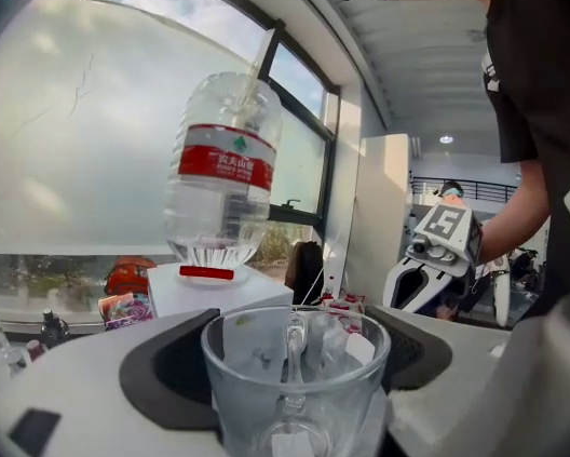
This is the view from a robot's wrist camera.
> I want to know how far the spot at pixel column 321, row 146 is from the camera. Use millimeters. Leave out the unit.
1380
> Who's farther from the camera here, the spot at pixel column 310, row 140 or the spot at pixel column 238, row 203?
spot at pixel column 310, row 140
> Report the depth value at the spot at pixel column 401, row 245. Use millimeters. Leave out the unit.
1070
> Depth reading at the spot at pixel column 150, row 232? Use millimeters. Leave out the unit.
669
